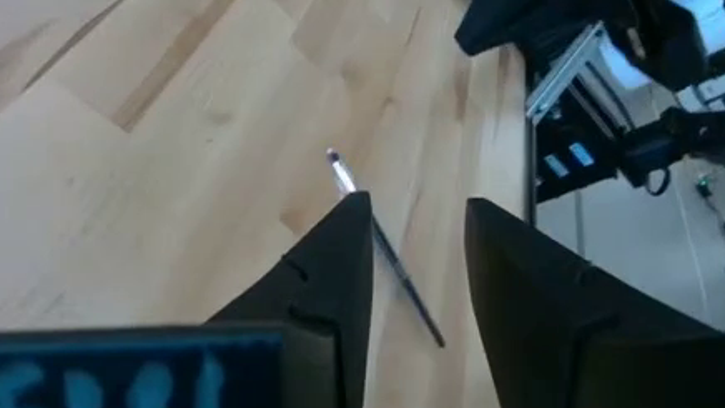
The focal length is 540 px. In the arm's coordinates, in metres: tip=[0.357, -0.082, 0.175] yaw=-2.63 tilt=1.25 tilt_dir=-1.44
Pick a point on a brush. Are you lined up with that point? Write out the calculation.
Brush: pixel (389, 262)
Going straight down, the gripper lands at: (67, 381)
Error right in the picture ≈ 0.162 m
Error up in the picture ≈ 0.104 m
Picture right, in the arm's axes = (cos(yaw), sin(yaw)) = (cos(-2.63), sin(-2.63)) = (-0.872, -0.490)
Picture up, in the arm's axes = (-sin(yaw), cos(yaw)) = (0.490, -0.872)
Move = error right × picture right + error up × picture up = 0.162 × (-0.872, -0.490) + 0.104 × (0.490, -0.872) = (-0.090, -0.170) m
Goal = tip + move = (0.357, -0.082) + (-0.090, -0.170) = (0.267, -0.252) m
Length of the move = √((-0.090)² + (-0.170)²) = 0.192 m
Lined up (within 0.02 m)? 0.192 ≥ 0.02, so no
